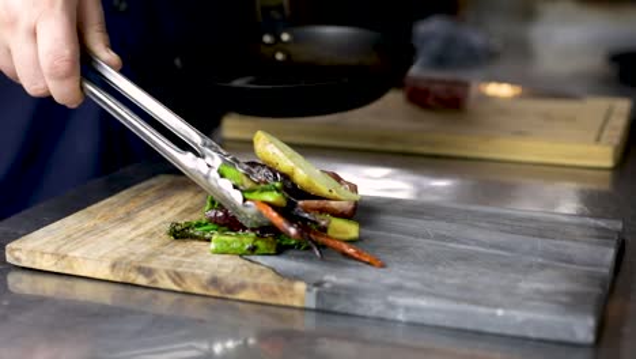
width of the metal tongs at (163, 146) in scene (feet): 0.1
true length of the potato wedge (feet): 0.4
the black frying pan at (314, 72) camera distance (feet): 5.6
